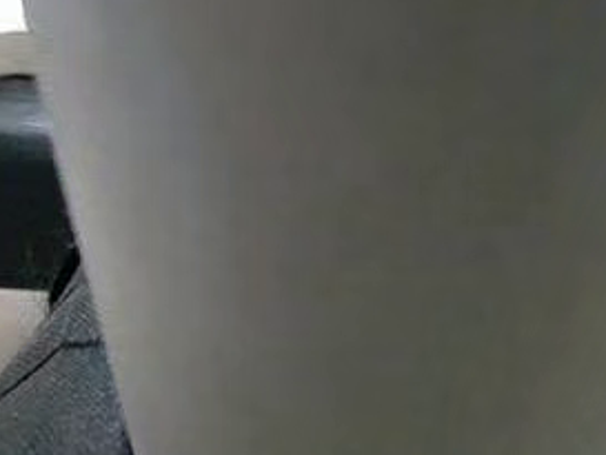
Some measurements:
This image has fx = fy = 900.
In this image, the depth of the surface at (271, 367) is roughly 7.8 centimetres.
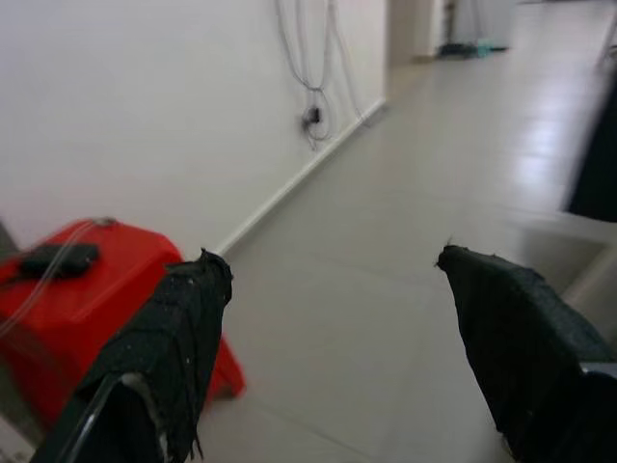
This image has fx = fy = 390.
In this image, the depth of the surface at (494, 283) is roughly 8.4 centimetres.
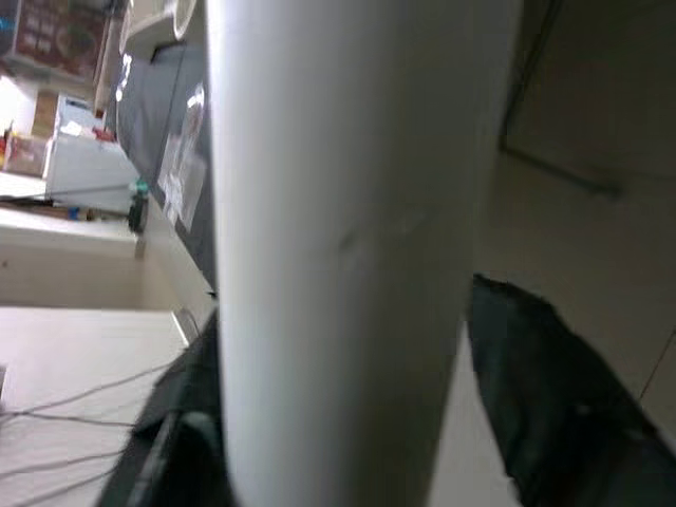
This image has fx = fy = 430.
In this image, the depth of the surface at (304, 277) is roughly 6.1 centimetres.
